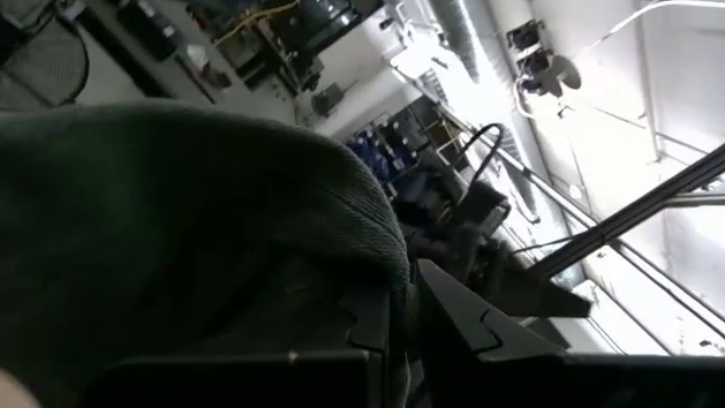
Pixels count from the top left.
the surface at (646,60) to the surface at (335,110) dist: 334 centimeters
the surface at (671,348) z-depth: 431 centimeters
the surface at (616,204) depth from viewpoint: 428 centimeters
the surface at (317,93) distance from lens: 492 centimeters
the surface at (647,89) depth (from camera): 293 centimeters
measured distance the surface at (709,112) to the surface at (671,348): 317 centimeters
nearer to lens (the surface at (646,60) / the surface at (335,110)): the surface at (646,60)
